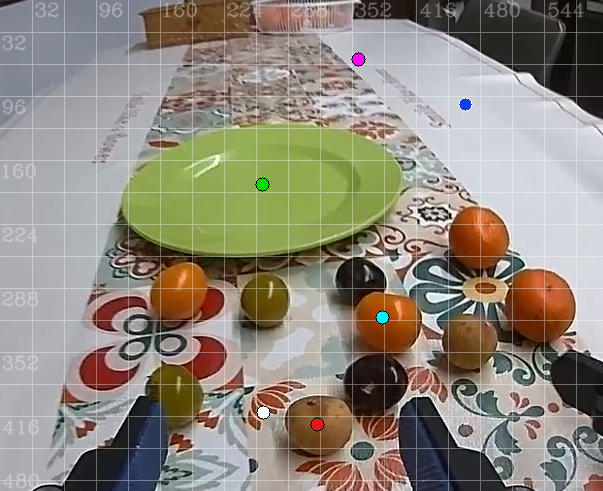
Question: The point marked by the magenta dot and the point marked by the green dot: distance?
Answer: Around 0.502 meters.

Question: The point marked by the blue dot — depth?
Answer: That's 0.579 meters.

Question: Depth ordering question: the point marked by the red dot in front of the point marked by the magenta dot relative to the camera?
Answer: yep

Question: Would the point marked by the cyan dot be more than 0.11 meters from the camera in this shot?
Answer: yep

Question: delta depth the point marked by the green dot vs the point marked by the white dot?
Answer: It's 0.178 meters farther away.

